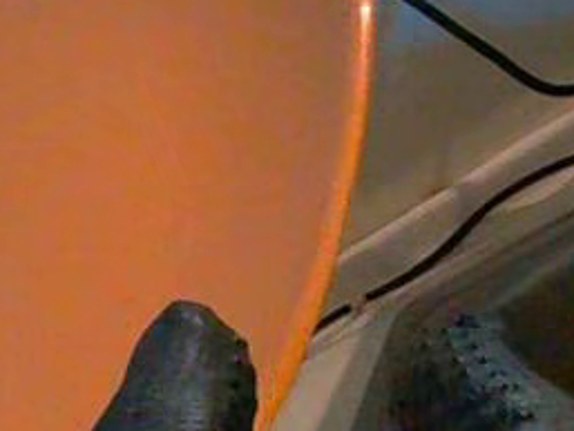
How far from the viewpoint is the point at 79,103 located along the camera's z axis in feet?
0.672

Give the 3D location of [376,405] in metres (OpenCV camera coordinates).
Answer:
(0.045, 0.094, 0.438)

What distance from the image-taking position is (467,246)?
56.7 cm

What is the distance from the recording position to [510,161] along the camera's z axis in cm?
56.2

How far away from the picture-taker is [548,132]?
549 millimetres

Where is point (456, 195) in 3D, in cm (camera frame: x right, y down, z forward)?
(10.9, -1.3, 57.7)

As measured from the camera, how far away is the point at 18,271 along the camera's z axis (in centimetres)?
18.9

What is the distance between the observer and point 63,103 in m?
0.208

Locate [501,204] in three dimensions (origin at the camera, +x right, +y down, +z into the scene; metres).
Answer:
(0.135, -0.007, 0.564)

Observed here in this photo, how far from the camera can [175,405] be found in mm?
77

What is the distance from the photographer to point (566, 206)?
52.0 cm

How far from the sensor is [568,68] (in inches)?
21.12
